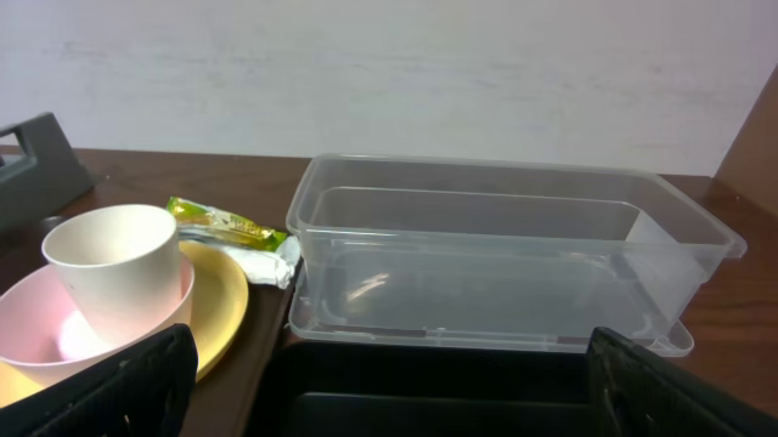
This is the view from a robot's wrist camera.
Would the fingertips overshoot the pink bowl at (52,346) if the gripper advanced 30 centimetres? Return a boolean.

true

In the camera view, which way is the pink bowl at (52,346) from the yellow plate at (220,302): left or right?

left

To be horizontally centred in the wrist-camera photo, does the white cup at (119,243) need to move right or left?

right

quick one: in the image, would the white cup at (119,243) go down or up to get to the pink bowl at (52,346)?

down

